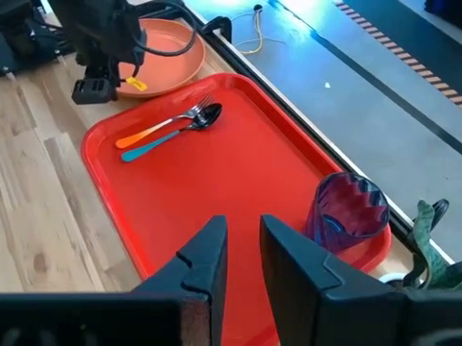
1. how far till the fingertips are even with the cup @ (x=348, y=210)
That'd be 0.290 metres.
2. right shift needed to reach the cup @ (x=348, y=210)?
yes
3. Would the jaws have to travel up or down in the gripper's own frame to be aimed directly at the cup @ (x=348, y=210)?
Go down.
